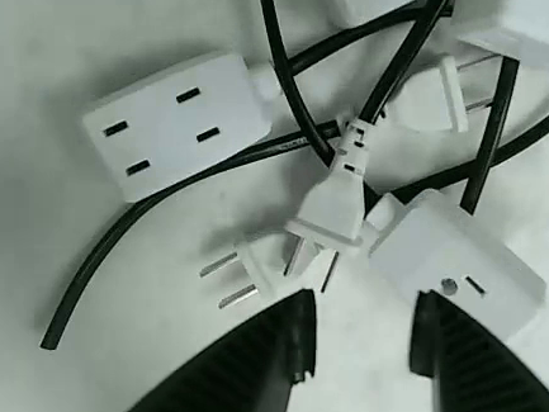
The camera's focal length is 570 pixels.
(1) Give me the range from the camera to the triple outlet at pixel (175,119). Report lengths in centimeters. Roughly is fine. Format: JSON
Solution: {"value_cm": 16}
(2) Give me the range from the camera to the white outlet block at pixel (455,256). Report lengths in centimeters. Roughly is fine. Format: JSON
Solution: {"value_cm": 16}
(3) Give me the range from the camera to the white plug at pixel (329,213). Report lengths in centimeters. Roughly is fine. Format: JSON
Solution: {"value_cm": 17}
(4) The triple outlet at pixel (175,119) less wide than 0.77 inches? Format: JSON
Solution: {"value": false}
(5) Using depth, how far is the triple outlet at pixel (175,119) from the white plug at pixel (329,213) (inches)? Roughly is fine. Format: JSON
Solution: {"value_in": 2}
